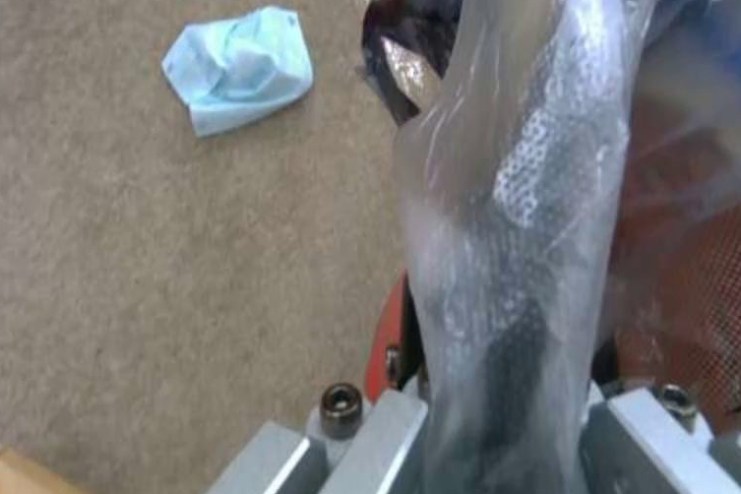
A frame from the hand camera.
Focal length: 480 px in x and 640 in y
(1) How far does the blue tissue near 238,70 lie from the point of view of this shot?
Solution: roughly 0.405 m
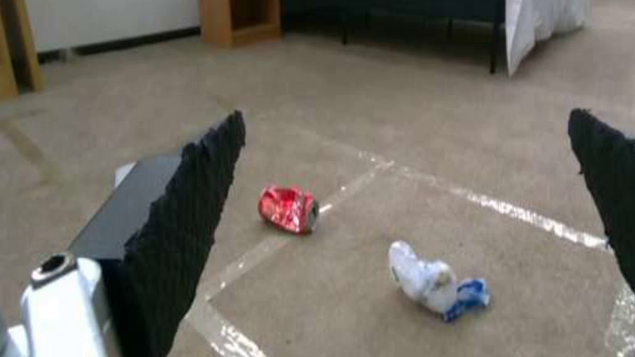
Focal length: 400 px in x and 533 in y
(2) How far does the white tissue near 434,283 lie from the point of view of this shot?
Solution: roughly 0.680 m
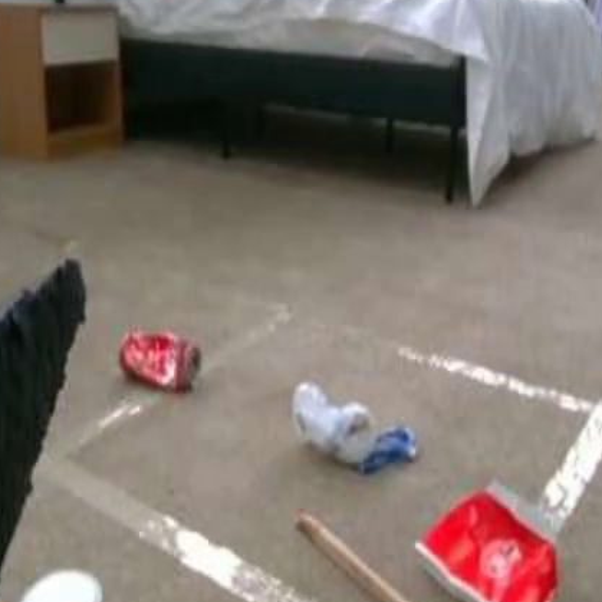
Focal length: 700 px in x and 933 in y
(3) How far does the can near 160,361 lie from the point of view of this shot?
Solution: roughly 1.180 m
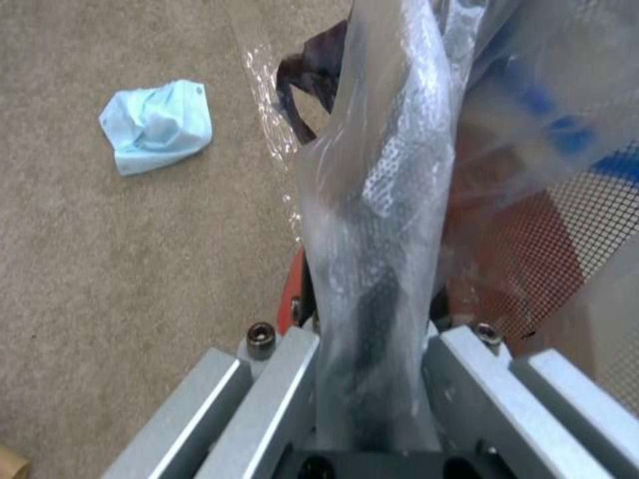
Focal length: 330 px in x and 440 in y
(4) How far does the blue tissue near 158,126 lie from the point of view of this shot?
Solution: roughly 0.361 m
